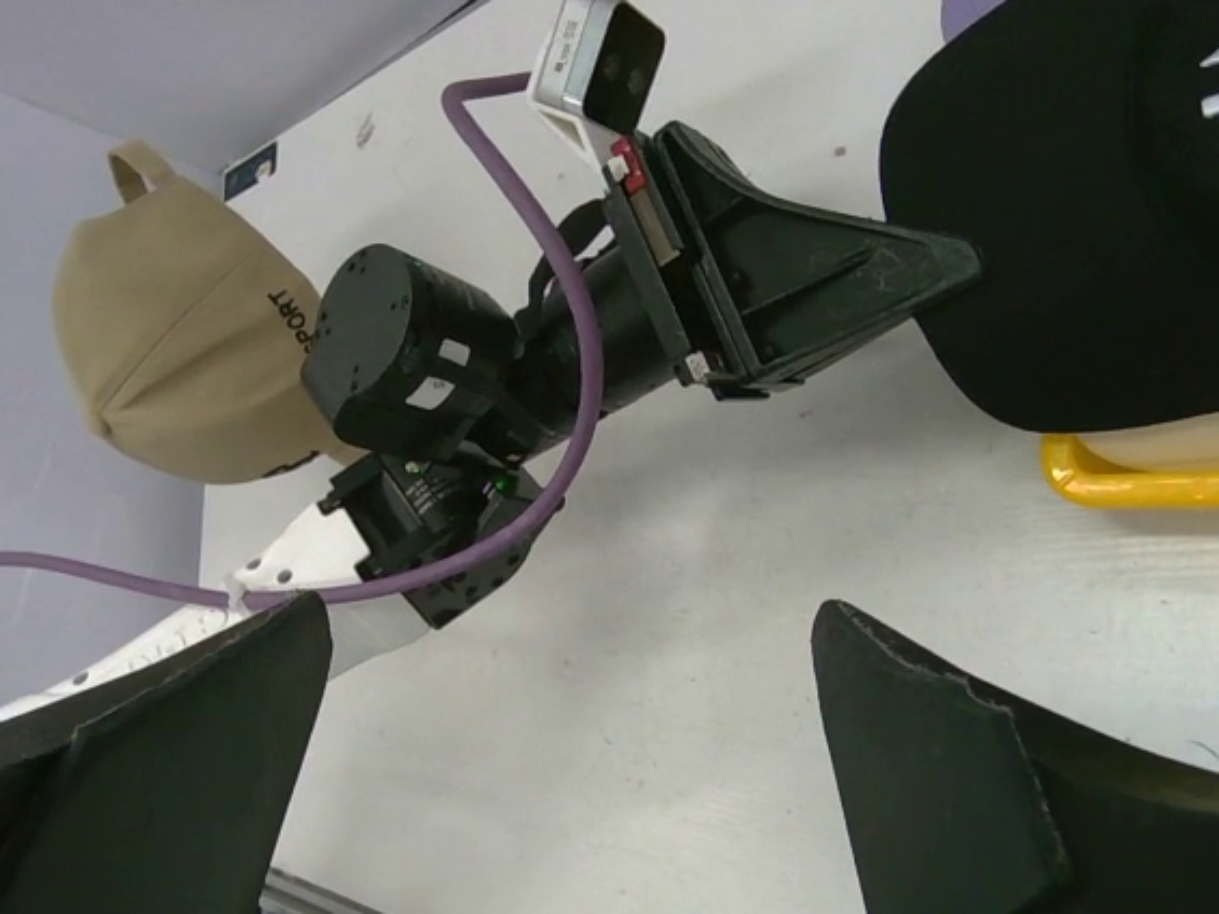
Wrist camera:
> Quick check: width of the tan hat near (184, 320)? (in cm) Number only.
14.3
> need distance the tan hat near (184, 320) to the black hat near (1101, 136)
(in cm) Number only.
43.9
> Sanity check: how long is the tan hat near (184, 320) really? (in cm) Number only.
20.4
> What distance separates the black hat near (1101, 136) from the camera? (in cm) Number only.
25.2
